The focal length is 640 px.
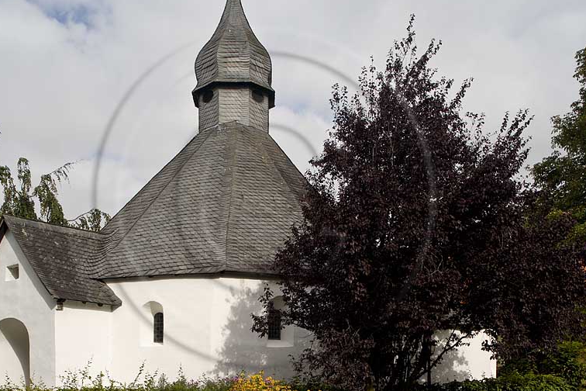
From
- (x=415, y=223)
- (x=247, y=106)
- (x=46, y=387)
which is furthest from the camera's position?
(x=247, y=106)

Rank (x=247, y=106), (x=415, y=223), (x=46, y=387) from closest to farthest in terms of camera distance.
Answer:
(x=415, y=223) < (x=46, y=387) < (x=247, y=106)

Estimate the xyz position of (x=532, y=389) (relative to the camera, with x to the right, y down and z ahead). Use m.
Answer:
(5.27, 4.28, 14.33)

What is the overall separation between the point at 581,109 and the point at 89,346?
2209 cm

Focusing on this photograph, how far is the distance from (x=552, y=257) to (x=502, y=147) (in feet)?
7.19

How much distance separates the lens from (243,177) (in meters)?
19.1

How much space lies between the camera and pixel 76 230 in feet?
63.3

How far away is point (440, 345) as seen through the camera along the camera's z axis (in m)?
16.7

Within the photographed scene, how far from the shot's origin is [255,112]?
889 inches

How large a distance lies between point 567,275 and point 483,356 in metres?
6.89

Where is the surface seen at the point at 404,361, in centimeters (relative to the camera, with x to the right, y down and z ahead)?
(228, 339, 1322)

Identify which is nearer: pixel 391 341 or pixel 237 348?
pixel 391 341

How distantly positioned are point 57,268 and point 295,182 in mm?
7658

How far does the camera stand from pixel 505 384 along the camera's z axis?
47.3 feet

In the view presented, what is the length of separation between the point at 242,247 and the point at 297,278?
14.9ft

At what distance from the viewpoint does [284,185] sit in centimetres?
1954

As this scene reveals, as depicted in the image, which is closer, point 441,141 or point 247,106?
point 441,141

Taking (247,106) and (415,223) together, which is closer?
(415,223)

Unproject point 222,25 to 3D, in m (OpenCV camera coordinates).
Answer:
(-2.70, -6.43, 24.10)

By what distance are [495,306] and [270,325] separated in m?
6.53

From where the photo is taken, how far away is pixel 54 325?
16.3 meters

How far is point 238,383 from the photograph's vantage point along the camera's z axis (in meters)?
11.9

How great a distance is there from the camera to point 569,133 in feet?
92.0
